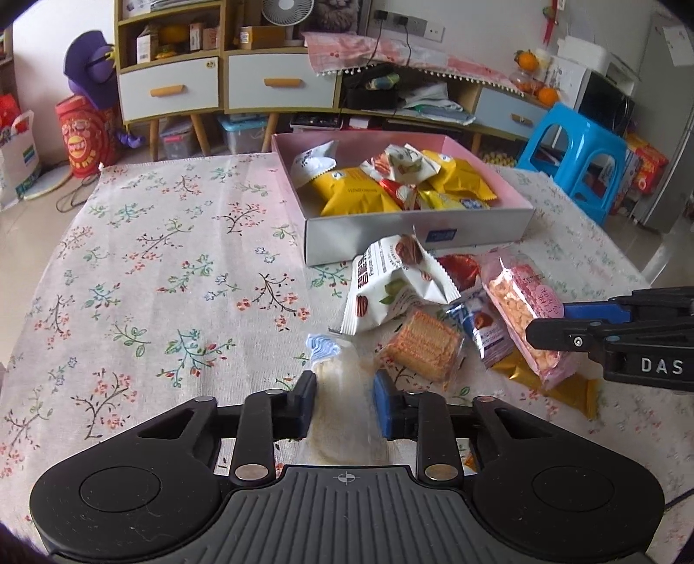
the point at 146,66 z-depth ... 69 centimeters
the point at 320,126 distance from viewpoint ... 103 centimeters
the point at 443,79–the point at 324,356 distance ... 131 centimeters
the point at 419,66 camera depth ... 90 centimeters
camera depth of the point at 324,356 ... 15 centimeters
